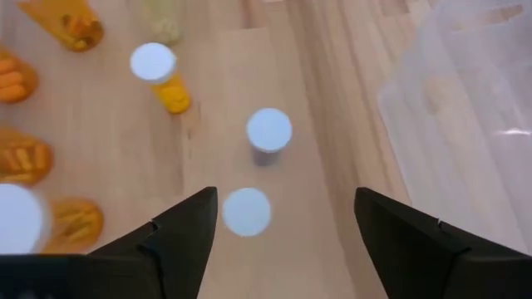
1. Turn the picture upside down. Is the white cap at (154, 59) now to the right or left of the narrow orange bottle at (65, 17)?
Left
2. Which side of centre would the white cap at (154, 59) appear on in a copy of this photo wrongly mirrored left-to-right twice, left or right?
Left
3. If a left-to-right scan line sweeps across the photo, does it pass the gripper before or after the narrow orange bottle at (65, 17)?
After
